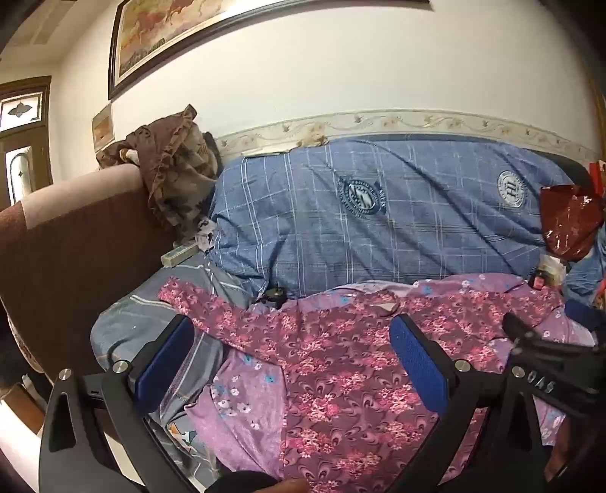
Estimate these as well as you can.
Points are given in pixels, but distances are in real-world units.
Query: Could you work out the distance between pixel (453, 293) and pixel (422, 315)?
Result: 124 mm
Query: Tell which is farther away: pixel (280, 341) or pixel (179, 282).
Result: Pixel (179, 282)
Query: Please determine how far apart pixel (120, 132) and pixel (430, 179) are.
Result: 1688 mm
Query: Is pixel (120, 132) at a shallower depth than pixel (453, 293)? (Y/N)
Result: N
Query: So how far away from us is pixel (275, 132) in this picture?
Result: 889 mm
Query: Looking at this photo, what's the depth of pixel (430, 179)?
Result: 571 mm
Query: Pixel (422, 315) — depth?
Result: 490 mm
